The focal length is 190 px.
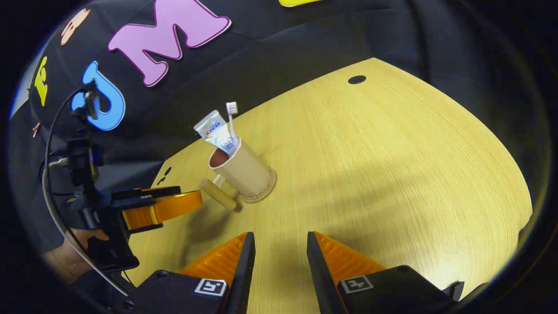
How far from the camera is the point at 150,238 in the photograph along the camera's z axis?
0.420m

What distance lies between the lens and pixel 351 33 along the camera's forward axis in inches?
16.54

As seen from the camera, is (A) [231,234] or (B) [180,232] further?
(B) [180,232]

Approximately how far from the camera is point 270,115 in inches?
21.21

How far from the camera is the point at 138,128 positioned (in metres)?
0.619

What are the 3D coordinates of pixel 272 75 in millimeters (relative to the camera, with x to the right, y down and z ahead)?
(-20, -304, 547)

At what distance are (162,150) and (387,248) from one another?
36.66 inches

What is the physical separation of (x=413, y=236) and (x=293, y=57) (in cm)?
58.6

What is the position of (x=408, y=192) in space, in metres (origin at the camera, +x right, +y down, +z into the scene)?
(0.164, 0.051, 0.185)

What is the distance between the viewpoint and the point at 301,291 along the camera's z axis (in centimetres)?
16.6

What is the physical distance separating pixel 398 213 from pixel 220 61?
60.6 cm

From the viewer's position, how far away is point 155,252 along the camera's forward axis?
360mm

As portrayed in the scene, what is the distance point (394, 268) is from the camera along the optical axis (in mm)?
67

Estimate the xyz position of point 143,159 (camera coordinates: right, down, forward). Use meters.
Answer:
(-0.708, 0.016, 0.773)

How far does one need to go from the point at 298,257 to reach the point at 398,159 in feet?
0.680

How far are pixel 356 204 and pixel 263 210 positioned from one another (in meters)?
0.154

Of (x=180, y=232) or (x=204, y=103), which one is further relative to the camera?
(x=204, y=103)

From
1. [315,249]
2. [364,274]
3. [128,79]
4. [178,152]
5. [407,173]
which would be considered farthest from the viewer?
[178,152]

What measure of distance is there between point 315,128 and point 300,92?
0.233m

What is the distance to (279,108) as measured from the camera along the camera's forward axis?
538 mm

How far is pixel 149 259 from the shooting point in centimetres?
35.1

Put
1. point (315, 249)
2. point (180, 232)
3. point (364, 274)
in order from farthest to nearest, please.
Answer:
1. point (180, 232)
2. point (315, 249)
3. point (364, 274)
